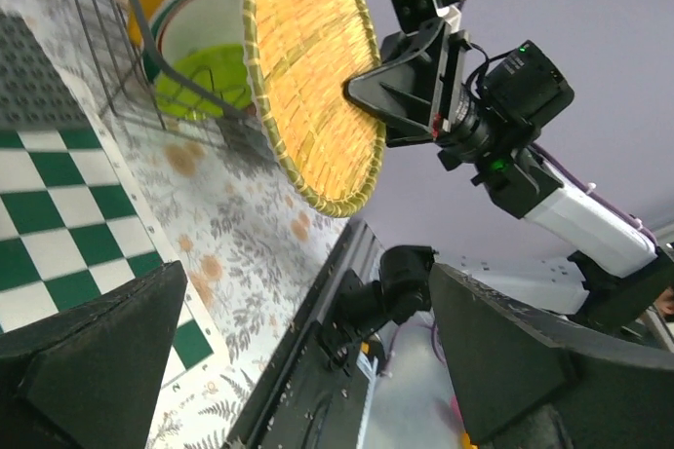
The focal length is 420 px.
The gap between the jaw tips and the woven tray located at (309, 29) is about eighteen centimetres.
